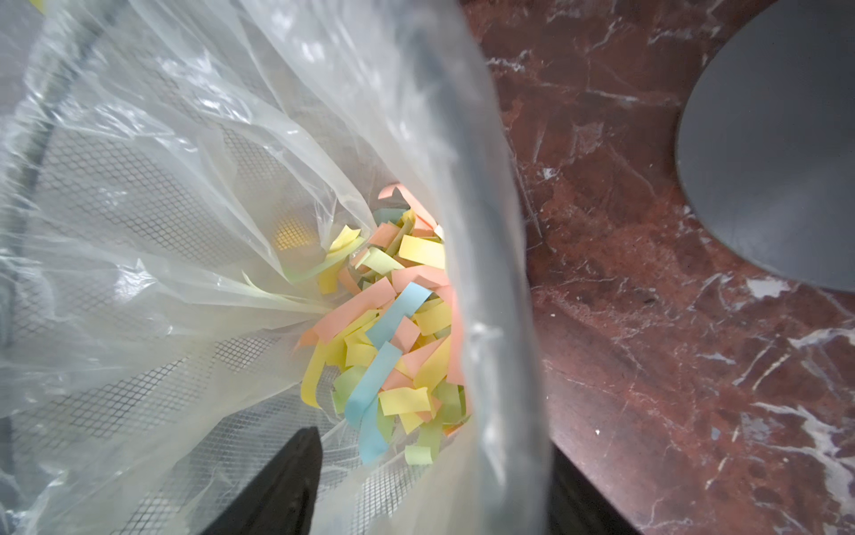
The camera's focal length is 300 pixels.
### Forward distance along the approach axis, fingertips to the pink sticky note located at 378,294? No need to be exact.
6 inches.

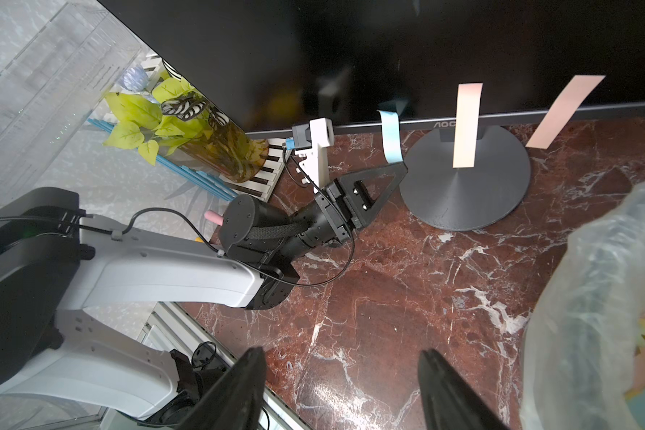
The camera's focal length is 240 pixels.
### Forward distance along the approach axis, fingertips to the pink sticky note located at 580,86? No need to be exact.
6 inches.

